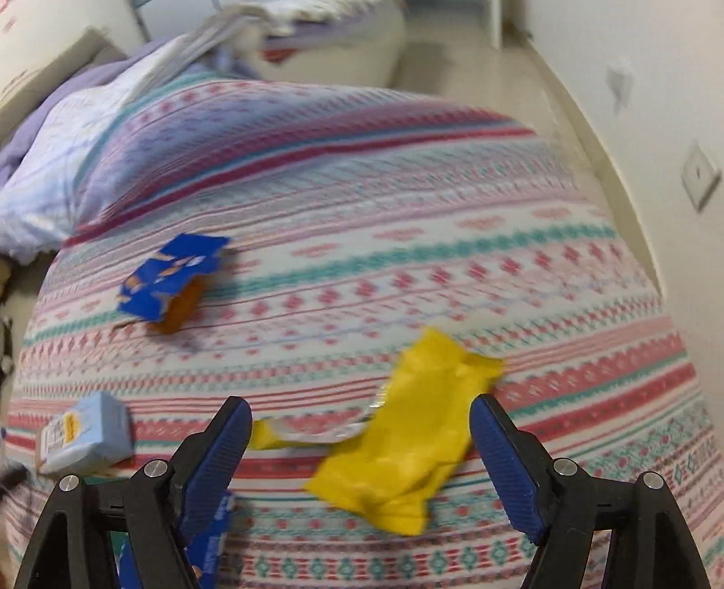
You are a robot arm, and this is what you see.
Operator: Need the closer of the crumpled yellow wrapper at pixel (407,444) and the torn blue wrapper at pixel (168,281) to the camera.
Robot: The crumpled yellow wrapper.
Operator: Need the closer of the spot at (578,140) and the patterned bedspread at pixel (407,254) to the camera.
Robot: The patterned bedspread at pixel (407,254).
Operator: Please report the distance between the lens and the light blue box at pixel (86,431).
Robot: 18.7 cm.
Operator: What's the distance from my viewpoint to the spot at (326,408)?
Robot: 21.6 cm.
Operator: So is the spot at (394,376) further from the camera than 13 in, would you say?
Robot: No.
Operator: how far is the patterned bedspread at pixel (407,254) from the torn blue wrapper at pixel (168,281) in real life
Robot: 19.9 cm.
